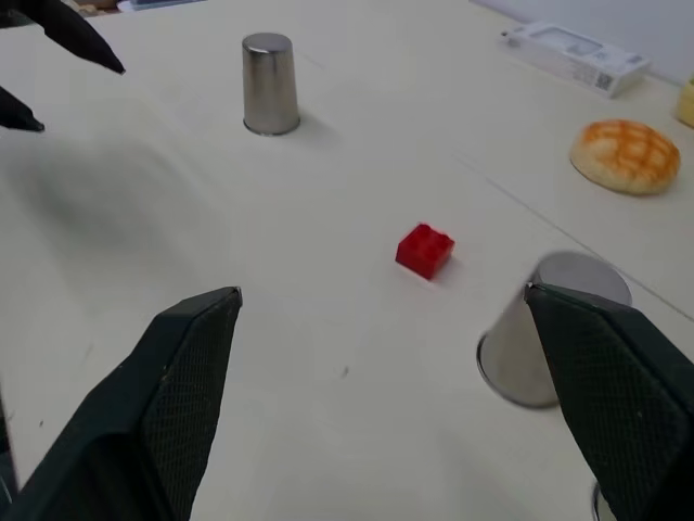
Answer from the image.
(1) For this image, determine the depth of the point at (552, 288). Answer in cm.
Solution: around 9.6 centimetres
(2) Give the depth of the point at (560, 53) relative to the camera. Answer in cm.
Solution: around 54.8 centimetres
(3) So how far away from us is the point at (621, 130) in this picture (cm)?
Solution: around 39.0 centimetres
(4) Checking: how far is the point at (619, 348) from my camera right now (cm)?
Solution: around 7.0 centimetres
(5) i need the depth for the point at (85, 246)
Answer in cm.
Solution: around 30.8 centimetres
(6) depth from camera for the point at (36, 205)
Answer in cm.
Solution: around 33.5 centimetres
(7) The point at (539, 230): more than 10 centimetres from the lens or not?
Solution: yes
